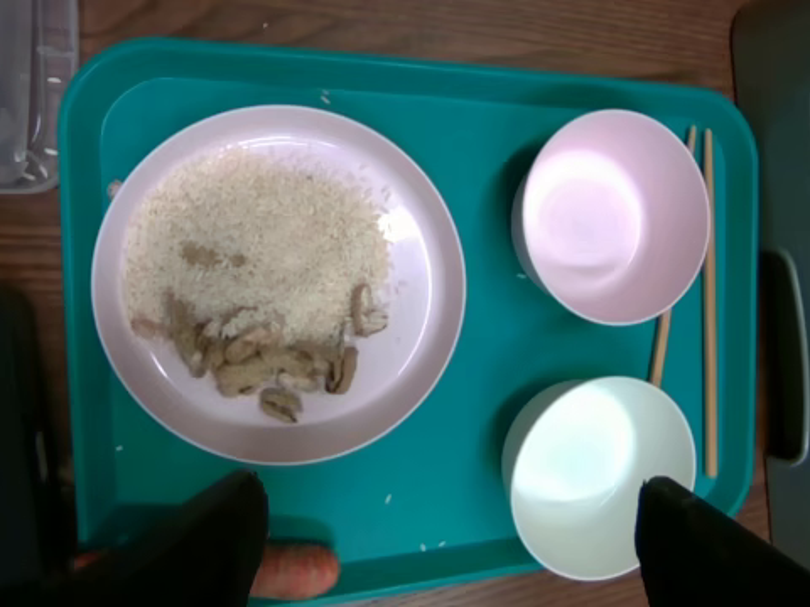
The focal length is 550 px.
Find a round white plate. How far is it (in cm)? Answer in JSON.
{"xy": [405, 354], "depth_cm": 31.6}
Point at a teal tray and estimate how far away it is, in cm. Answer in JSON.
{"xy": [469, 117], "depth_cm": 32.4}
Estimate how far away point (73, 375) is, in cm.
26.2
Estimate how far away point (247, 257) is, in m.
0.282
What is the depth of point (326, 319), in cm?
29.7
